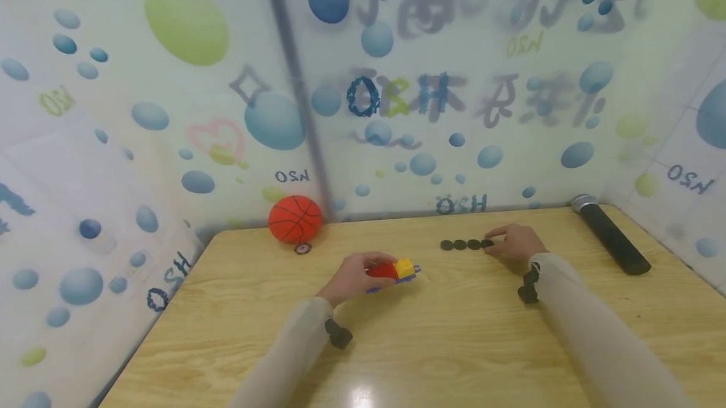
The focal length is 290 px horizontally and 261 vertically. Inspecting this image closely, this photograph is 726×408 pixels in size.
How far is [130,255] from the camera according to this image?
1.724 ft

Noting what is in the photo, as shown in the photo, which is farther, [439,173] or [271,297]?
[439,173]

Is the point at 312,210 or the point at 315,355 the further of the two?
the point at 312,210

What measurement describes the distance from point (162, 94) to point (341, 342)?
1.912 feet

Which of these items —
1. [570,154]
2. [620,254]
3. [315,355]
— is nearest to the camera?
[315,355]

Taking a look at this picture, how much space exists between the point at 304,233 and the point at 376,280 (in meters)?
0.229

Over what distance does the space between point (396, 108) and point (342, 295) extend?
40.8 centimetres

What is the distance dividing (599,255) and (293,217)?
2.054 feet

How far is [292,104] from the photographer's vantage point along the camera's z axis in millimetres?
556

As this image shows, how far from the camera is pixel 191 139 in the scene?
621 mm

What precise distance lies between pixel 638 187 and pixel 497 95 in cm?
39.0

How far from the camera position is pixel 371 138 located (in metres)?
0.638

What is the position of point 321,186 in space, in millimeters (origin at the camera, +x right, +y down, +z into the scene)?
(-96, -46, 691)

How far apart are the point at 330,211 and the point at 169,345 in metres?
0.413

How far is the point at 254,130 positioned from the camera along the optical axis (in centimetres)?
60.4

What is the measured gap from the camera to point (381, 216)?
2.470 ft

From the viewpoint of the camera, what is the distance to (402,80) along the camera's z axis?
55.1 cm

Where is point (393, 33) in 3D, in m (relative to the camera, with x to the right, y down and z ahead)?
(0.054, -0.332, 0.509)

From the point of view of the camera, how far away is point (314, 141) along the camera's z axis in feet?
2.023

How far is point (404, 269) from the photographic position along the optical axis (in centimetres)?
51.6

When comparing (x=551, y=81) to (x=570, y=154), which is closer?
(x=551, y=81)

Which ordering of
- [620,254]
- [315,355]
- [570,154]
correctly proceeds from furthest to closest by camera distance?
[570,154] → [620,254] → [315,355]

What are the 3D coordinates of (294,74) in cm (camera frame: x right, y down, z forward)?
(-12.1, -25.6, 52.2)
